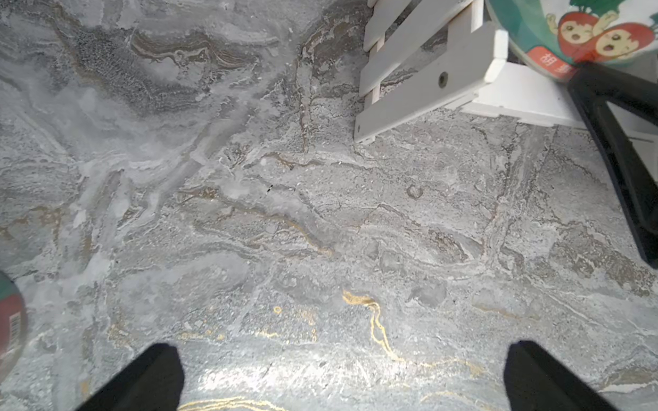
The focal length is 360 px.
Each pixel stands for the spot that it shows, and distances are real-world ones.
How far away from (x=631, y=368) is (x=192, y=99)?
1.443ft

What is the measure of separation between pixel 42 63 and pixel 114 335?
0.573 feet

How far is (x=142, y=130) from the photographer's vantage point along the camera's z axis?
0.820 ft

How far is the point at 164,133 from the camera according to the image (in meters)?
0.253

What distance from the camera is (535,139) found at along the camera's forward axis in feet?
1.027

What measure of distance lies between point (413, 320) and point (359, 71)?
19.2 cm

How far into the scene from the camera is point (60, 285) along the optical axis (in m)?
0.243

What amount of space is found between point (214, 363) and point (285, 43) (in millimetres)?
223

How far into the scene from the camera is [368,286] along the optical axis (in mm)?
285

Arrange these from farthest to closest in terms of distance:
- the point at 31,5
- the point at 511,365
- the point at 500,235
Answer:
the point at 500,235 → the point at 31,5 → the point at 511,365

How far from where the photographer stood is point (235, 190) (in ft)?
0.864

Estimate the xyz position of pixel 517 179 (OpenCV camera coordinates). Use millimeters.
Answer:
(168, -23, 310)

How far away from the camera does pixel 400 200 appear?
11.37 inches

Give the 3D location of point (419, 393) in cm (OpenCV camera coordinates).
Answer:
(7.1, 13.5, 29.4)

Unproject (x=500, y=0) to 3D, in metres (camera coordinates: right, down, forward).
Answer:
(0.075, -0.084, 0.144)

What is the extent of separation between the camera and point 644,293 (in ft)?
1.110

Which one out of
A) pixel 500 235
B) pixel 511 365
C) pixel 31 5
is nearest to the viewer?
pixel 511 365

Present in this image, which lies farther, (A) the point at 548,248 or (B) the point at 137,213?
(A) the point at 548,248

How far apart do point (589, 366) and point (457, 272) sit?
0.152 m

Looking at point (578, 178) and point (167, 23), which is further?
point (578, 178)

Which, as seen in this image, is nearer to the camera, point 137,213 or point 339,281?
point 137,213

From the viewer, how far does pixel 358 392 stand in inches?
11.20

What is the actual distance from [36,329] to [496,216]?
0.340 m
